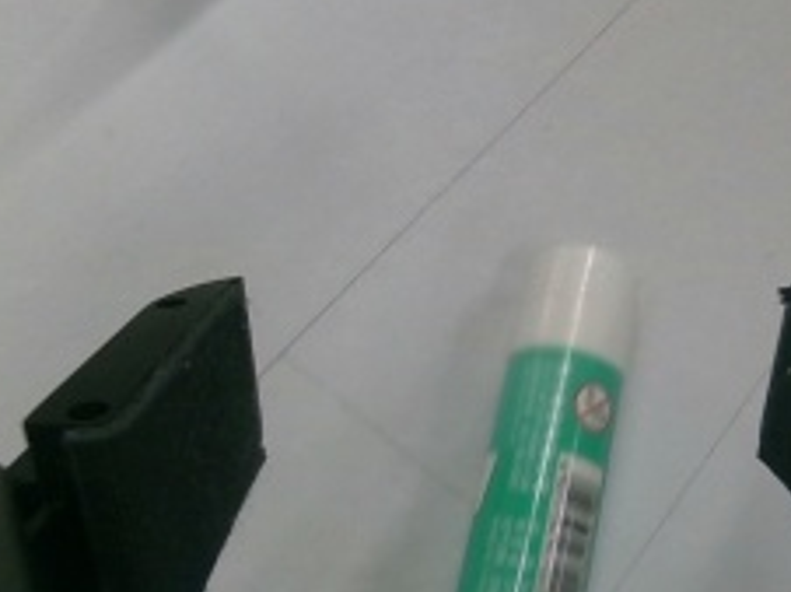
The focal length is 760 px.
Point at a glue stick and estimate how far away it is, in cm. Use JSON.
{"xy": [530, 541], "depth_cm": 13.8}
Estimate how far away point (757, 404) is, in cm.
17.8
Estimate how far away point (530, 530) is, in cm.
13.9
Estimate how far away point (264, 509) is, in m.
0.164
